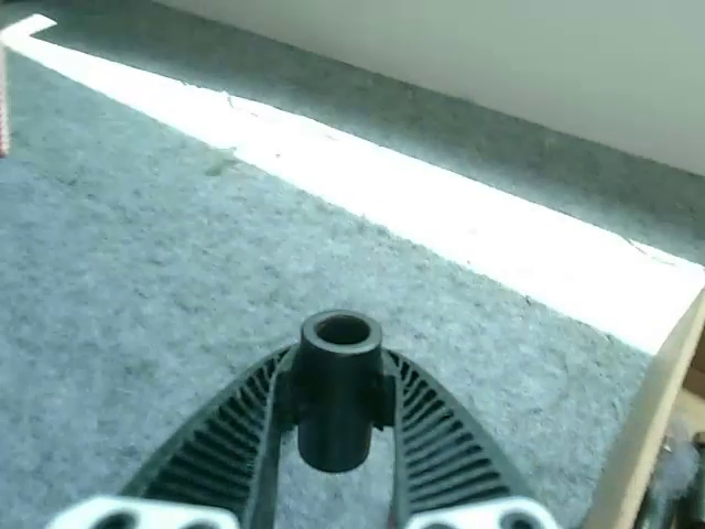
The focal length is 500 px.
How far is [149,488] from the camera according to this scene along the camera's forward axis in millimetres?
77

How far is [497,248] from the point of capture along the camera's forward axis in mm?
322

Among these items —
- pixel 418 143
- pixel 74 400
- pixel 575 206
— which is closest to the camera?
pixel 74 400

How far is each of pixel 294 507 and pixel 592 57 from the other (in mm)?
389

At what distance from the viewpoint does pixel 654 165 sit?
410 mm

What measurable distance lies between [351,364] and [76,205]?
29.1 cm

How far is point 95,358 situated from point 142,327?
2.6 cm

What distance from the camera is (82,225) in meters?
0.311

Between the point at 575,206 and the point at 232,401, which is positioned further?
the point at 575,206

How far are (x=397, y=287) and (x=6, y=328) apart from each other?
0.206 m

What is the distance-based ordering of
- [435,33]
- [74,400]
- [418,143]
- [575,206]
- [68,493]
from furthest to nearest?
1. [435,33]
2. [418,143]
3. [575,206]
4. [74,400]
5. [68,493]

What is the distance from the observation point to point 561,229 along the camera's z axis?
34.1 centimetres

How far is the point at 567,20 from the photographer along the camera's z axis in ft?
1.285

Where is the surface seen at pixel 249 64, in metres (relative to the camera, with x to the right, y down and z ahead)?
(-0.115, -0.200, 0.497)

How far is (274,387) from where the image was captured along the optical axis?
108 millimetres

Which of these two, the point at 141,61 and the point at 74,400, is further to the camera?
the point at 141,61

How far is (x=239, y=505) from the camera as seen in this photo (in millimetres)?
79

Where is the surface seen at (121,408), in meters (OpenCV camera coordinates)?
(-0.110, 0.065, 0.226)

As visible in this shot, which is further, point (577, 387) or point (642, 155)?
point (642, 155)

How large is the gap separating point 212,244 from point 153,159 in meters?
0.108

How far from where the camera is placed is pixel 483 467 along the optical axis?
85 mm

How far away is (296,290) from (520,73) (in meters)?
0.292

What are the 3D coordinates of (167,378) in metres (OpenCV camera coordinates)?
(-0.094, 0.054, 0.239)
